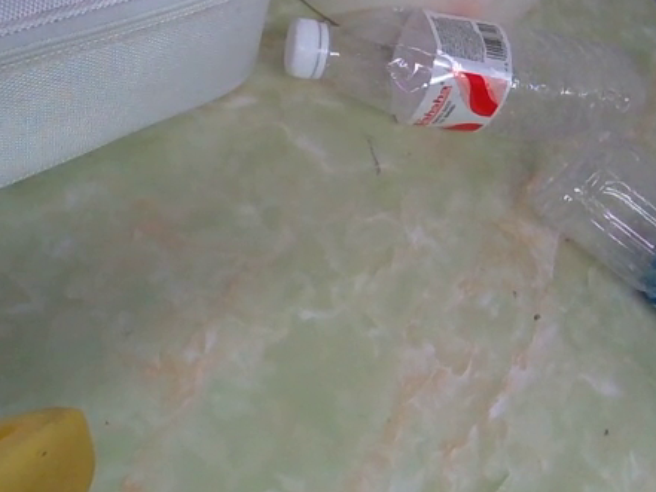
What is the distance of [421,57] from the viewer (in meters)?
0.31

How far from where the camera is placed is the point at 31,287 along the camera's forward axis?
265 mm

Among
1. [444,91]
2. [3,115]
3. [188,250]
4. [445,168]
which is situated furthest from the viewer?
[445,168]

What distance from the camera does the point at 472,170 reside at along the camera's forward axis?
1.187ft

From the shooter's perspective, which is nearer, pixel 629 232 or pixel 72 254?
pixel 72 254

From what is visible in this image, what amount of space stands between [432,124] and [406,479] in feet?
0.64

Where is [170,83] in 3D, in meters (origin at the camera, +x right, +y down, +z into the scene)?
(-0.076, -0.078, 0.284)

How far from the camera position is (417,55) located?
310 millimetres

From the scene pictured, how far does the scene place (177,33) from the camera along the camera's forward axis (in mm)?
257

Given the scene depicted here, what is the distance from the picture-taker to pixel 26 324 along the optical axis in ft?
0.85

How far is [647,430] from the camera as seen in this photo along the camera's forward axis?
1.049 ft

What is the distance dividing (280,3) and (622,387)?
31.4 centimetres

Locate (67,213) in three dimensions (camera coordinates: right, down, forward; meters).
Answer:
(-0.121, -0.016, 0.282)

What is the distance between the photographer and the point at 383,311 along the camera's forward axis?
1.003 ft

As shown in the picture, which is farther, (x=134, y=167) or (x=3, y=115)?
(x=134, y=167)

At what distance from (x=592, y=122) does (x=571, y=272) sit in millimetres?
94

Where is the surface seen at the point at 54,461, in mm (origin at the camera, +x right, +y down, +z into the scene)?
(-40, 31, 89)

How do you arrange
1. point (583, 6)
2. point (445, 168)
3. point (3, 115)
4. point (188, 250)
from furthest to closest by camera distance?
point (583, 6)
point (445, 168)
point (188, 250)
point (3, 115)

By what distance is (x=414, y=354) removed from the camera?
0.987 feet

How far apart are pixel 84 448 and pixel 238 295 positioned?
0.19 meters

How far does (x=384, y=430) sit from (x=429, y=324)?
0.06 meters

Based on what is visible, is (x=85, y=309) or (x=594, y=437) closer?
(x=85, y=309)

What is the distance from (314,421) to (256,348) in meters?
0.04
